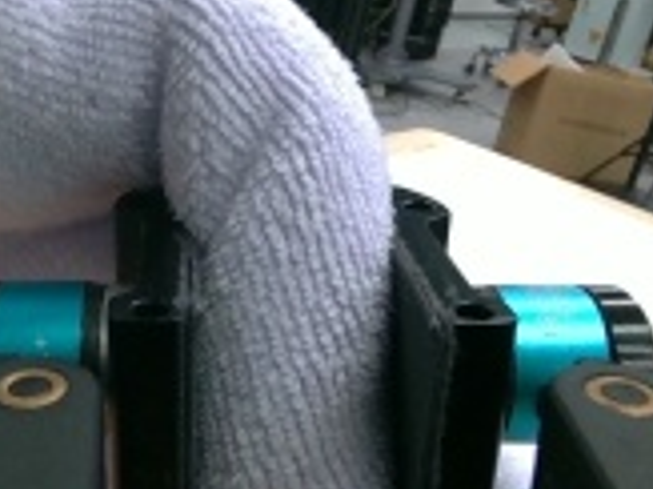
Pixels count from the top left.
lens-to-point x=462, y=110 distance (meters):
3.78
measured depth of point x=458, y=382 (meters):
0.08
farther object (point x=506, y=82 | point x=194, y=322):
point x=506, y=82
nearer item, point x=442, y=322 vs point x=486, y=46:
point x=442, y=322
